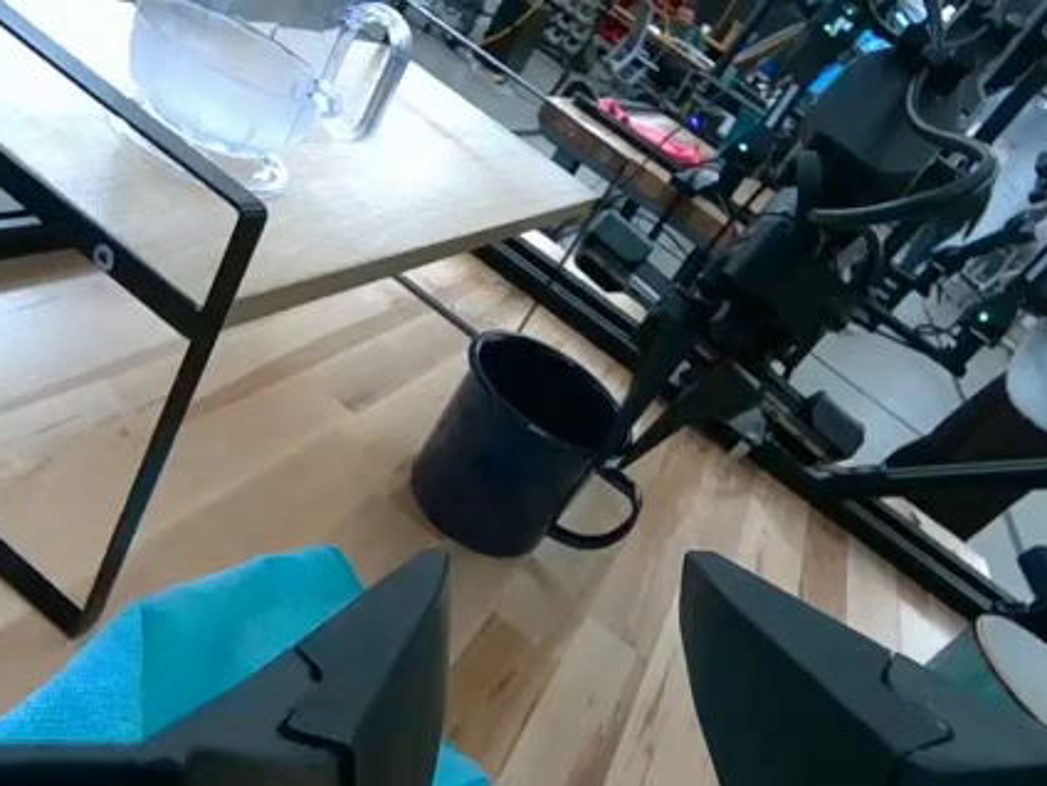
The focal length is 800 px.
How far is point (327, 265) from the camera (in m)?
0.28
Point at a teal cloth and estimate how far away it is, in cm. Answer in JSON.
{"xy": [201, 631], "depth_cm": 29.9}
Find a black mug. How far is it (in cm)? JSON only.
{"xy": [514, 448], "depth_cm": 39.3}
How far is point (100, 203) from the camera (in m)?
0.24
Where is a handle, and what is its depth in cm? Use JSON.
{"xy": [586, 542], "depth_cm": 49.4}
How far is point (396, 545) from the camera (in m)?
0.42
